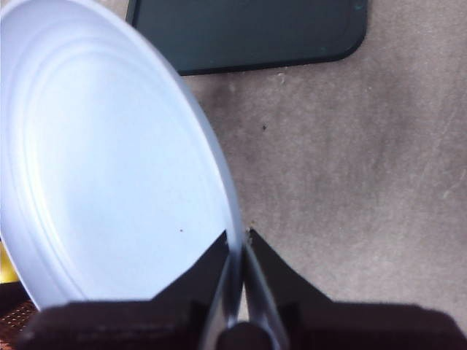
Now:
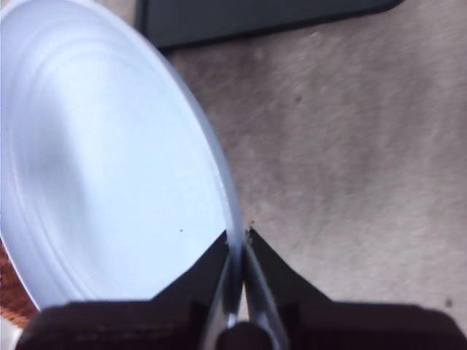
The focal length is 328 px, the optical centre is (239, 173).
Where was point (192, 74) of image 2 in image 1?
hidden
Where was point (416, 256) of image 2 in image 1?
[356, 266]
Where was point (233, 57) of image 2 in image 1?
[209, 88]
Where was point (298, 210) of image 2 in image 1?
[258, 225]
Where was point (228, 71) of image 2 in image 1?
[204, 99]
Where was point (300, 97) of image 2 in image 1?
[265, 126]
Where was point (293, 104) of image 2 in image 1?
[259, 132]
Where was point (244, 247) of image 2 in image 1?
on the gripper
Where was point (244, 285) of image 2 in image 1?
on the gripper
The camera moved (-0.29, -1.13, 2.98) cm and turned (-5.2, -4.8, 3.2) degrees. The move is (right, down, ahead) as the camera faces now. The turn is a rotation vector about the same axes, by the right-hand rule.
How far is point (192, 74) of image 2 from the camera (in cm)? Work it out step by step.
Match in image 1: hidden, so can't triangulate
Depth ~ 31.6 cm
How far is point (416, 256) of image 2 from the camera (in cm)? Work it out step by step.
Match in image 1: (356, 266)
Lens distortion: small
With the camera's turn undone = (356, 266) rotated by (5.2, 4.8, -3.2) degrees = (390, 230)
Parallax in x = 390 - 416 = -26 px
Pixels from centre = 390 - 239 = 151 px
Depth = (focal length * move right - pixels from centre * move ahead) / parallax = (328 * (-0.29) - 151 * 2.98) / (-26) = (-95.12 - 449.98) / (-26) = -545.1 / (-26) = 21.0 cm
